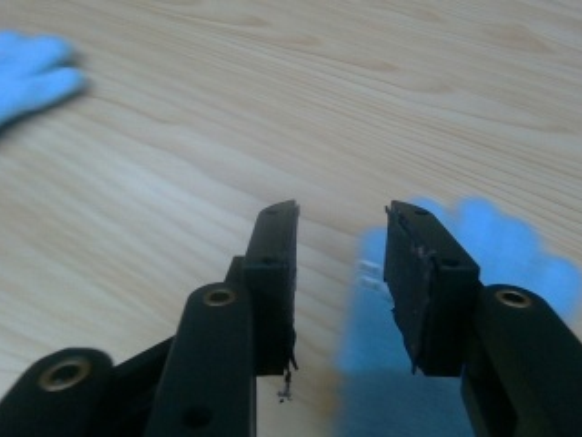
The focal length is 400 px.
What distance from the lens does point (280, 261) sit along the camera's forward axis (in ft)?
0.253

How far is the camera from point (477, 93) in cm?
21.6

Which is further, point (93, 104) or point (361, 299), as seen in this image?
point (93, 104)

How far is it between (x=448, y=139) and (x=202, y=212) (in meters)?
0.127

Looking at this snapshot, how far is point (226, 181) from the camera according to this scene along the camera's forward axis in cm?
18.6

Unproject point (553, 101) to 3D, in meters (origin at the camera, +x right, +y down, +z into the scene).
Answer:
(0.146, -0.065, 0.214)

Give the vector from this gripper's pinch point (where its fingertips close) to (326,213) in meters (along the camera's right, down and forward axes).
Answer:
(0.004, -0.008, 0.065)

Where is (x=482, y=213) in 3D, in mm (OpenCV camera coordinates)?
(83, -2, 168)

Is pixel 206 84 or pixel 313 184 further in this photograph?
pixel 206 84

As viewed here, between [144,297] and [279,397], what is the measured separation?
6.5cm

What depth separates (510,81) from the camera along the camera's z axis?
221mm

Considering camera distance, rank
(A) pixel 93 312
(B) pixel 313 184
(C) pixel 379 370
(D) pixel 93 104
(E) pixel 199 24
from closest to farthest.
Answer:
(C) pixel 379 370 → (A) pixel 93 312 → (B) pixel 313 184 → (D) pixel 93 104 → (E) pixel 199 24

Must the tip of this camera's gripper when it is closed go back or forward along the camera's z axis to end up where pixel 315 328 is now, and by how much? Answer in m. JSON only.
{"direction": "forward", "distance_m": 0.040}

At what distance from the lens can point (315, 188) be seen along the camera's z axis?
7.26 inches

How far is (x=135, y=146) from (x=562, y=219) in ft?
0.672

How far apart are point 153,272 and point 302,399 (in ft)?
0.254

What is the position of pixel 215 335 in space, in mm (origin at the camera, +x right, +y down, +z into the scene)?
(-12, 19, 63)

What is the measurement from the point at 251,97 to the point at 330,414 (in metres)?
0.157

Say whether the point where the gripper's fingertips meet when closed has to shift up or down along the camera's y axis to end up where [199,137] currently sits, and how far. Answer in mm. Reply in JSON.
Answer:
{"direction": "up", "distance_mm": 47}

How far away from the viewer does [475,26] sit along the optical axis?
0.246 m

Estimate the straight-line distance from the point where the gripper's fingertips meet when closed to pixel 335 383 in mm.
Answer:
62

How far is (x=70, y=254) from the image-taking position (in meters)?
0.168

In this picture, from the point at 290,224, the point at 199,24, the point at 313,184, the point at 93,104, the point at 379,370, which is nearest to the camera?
the point at 290,224

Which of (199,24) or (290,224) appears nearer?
(290,224)

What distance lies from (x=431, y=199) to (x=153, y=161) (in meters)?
0.133

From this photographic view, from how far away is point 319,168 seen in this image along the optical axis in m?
0.190

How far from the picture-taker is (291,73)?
22.3 cm
